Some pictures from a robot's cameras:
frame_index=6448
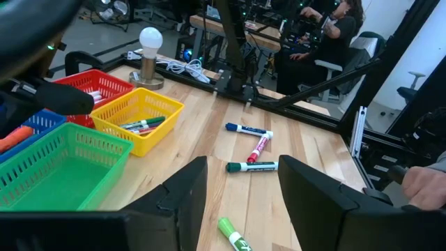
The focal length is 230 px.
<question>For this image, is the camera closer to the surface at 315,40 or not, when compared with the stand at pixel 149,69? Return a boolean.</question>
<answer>false</answer>
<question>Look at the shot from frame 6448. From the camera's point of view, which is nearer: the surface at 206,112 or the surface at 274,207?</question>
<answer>surface at 274,207</answer>
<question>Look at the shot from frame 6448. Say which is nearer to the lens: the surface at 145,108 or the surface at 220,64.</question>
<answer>surface at 145,108</answer>
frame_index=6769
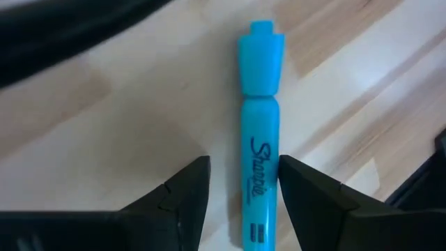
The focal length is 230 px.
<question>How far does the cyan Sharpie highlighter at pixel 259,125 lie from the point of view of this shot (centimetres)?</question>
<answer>9.2</answer>
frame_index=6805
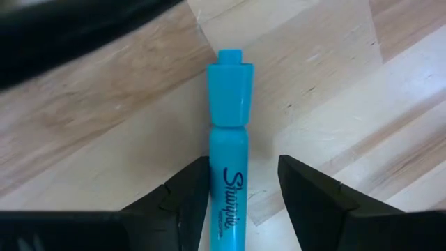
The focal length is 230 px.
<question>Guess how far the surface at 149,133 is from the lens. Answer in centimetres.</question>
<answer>9.9</answer>
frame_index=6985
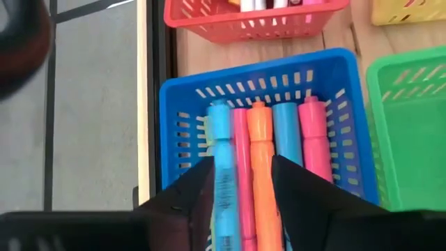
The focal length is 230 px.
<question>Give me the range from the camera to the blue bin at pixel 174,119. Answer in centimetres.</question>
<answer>15.0</answer>
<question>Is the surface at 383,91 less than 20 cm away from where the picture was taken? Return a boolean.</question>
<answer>true</answer>
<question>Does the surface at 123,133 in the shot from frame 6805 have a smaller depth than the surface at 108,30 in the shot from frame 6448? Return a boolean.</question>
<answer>true</answer>
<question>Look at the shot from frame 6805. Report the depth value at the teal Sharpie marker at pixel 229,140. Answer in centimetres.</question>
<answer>8.8</answer>
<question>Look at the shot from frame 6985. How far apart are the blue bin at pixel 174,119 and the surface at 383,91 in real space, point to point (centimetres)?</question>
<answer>13.0</answer>
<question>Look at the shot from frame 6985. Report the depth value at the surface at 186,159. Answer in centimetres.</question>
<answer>15.7</answer>
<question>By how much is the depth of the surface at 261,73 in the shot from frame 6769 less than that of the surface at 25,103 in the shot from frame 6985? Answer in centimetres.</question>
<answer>142.4</answer>
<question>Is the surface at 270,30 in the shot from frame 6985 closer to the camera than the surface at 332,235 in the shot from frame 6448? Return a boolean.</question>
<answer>false</answer>
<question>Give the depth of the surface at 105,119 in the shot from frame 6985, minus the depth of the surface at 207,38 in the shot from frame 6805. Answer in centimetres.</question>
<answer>117.7</answer>
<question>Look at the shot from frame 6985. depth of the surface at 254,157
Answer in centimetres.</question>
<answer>15.6</answer>
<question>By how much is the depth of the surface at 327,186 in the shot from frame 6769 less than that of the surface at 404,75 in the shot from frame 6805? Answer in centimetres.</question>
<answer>4.4</answer>
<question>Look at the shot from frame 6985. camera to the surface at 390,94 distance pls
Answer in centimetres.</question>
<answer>13.8</answer>
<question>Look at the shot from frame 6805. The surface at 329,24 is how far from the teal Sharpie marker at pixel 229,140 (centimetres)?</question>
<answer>7.0</answer>
